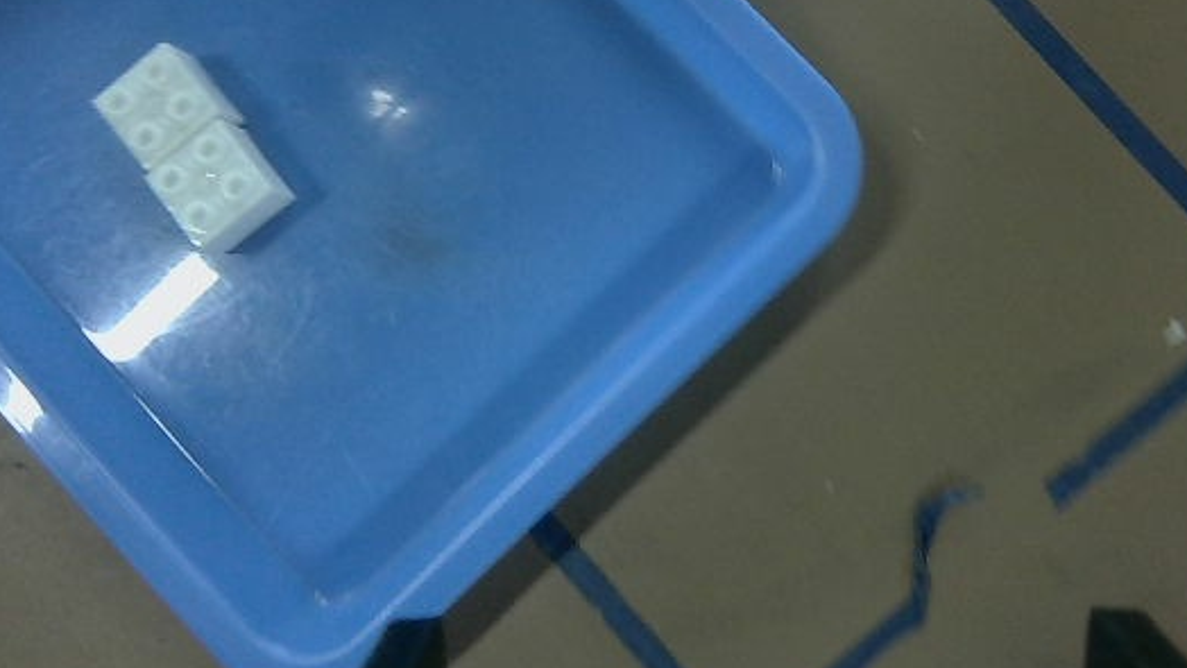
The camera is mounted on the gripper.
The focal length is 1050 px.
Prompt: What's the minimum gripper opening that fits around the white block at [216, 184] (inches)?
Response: 1.4 in

